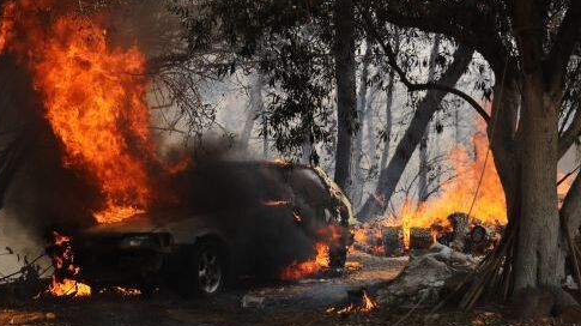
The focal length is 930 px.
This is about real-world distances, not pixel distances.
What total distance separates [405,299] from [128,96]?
5.91m

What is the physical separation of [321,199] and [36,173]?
200 inches

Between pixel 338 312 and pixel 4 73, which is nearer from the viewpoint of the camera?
pixel 338 312

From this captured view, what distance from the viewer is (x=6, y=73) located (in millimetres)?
15717

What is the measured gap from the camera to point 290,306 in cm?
1216

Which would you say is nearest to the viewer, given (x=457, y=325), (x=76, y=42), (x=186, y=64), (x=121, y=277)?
(x=457, y=325)

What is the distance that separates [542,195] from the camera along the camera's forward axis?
1001cm

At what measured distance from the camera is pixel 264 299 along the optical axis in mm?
12440

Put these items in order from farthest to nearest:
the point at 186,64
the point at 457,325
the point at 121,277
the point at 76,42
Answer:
the point at 186,64 → the point at 76,42 → the point at 121,277 → the point at 457,325

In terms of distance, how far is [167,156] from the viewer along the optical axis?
14.3m

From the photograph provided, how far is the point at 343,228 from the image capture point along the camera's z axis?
15.4 m

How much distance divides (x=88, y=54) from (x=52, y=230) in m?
3.17

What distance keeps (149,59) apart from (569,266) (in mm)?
8915

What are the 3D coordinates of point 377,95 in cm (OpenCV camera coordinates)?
(743, -578, 7950)

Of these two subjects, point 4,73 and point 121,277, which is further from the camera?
point 4,73

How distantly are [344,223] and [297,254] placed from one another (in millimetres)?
1375

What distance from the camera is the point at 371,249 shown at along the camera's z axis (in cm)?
2008

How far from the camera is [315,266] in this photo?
49.4ft

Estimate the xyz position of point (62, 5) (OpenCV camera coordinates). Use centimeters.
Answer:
(-335, -231, 1342)

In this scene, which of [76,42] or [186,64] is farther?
[186,64]

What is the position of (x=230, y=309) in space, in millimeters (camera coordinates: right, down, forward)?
(-760, 1850, 11777)

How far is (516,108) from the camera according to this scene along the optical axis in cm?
1101

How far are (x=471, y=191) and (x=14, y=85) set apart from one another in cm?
1536
